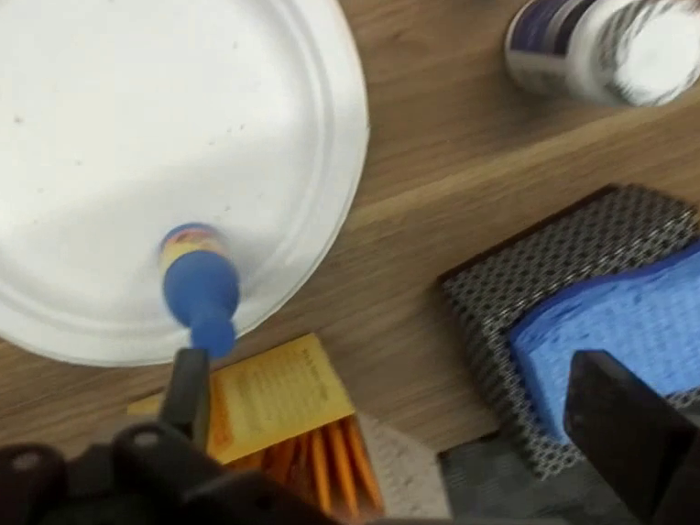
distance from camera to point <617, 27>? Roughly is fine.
28 centimetres.
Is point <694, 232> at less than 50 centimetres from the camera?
Yes.
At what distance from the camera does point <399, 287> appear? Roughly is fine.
38 centimetres.
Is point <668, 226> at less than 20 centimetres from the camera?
No.
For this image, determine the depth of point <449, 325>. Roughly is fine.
40 centimetres.
